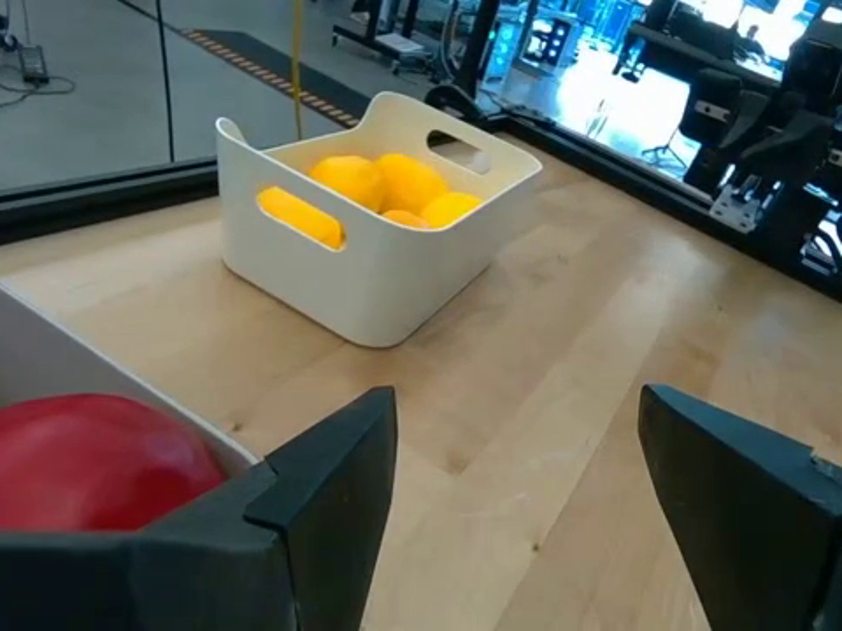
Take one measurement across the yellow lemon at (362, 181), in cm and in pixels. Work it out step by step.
Actual size: about 4.8 cm
Opposite edges: (321, 160), (385, 193)
Size in the image = sqrt((385 - 321)^2 + (193 - 160)^2) = 72 px
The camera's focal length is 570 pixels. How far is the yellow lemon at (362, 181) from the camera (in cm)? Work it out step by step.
Depth = focal length * actual size / size in the image = 570 * 4.8 / 72 = 38.0 cm
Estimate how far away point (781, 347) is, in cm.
48.1
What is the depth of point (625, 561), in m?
0.251
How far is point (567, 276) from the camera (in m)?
0.465
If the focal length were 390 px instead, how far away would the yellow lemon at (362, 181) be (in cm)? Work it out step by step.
Depth = focal length * actual size / size in the image = 390 * 4.8 / 72 = 26.0 cm
